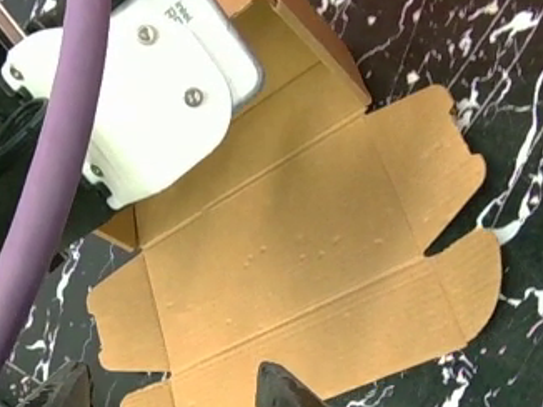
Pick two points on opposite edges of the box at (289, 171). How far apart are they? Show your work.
Actual size ≈ 22.0 cm
Endpoints: (110, 239), (450, 111)
Size in the image = sqrt((450 - 110)^2 + (239 - 111)^2) = 363 px
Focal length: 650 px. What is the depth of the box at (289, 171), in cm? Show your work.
Distance from the camera = focal length * actual size / size in the image = 650 * 22.0 / 363 = 39.4 cm
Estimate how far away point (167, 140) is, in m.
0.18
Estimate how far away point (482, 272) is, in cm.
30.9
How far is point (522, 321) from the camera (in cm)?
29.6
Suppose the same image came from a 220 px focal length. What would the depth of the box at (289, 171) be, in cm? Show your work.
Distance from the camera = focal length * actual size / size in the image = 220 * 22.0 / 363 = 13.3 cm
